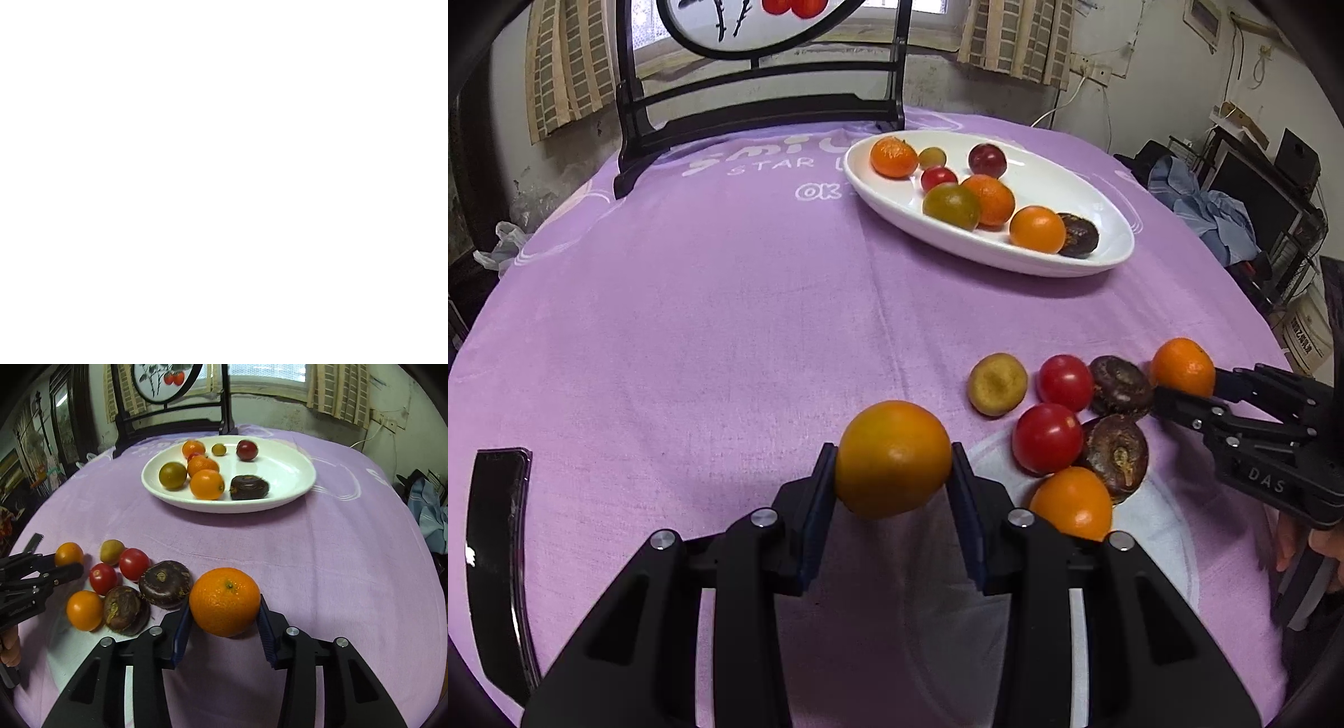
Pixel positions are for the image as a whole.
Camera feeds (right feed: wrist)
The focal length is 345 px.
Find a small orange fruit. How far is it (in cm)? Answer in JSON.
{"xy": [895, 457], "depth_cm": 9.6}
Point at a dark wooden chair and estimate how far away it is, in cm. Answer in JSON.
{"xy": [761, 115], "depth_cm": 31.5}
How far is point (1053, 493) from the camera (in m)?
0.106
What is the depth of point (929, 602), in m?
0.103
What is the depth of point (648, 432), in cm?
12.7
